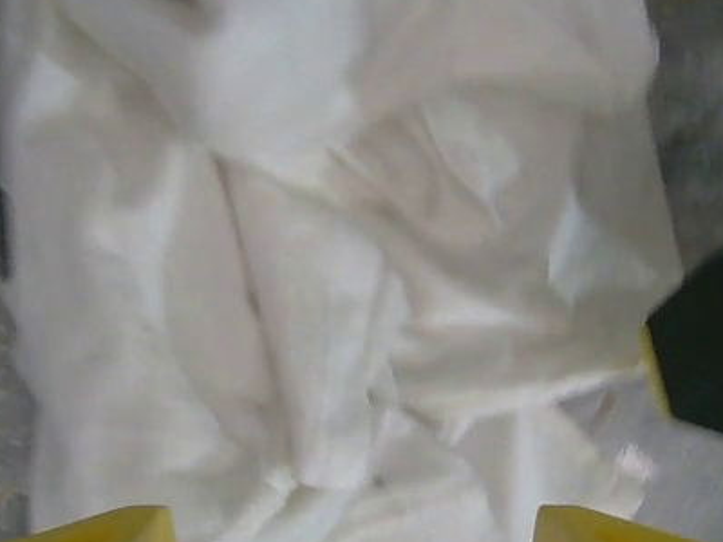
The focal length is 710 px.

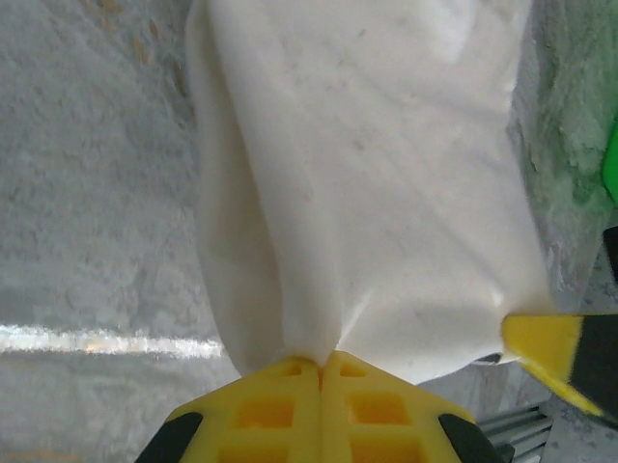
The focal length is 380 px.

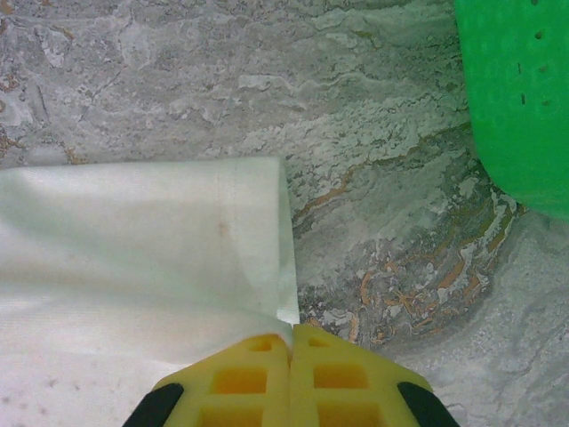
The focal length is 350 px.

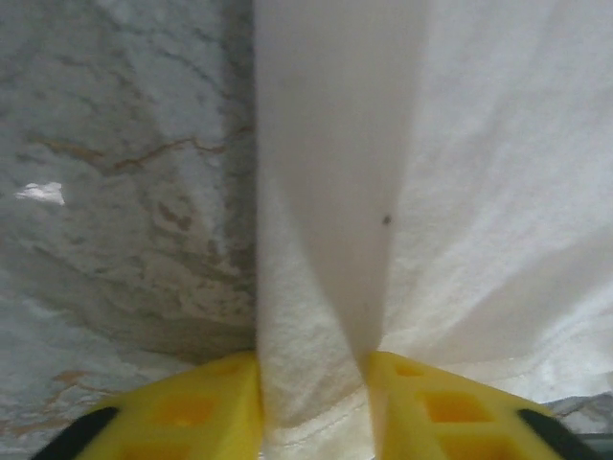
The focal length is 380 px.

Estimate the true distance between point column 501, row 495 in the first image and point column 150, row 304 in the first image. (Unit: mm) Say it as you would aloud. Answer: One hundred sixty-two millimetres
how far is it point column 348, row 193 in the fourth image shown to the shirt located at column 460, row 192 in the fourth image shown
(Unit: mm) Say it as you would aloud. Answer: Twenty-seven millimetres
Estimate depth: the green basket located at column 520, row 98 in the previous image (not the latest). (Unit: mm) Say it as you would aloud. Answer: Ninety-three millimetres
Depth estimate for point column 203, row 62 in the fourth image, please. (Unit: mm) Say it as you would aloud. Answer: Sixty millimetres
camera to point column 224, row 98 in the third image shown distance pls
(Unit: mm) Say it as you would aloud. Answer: One hundred twenty-eight millimetres
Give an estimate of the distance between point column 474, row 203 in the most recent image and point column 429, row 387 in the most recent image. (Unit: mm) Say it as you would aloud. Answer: Forty-one millimetres
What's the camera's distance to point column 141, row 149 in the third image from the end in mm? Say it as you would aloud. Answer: One hundred thirty-six millimetres
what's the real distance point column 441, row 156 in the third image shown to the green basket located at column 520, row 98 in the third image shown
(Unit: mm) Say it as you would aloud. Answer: Forty millimetres
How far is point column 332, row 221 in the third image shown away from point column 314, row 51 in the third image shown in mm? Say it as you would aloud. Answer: Sixty-four millimetres
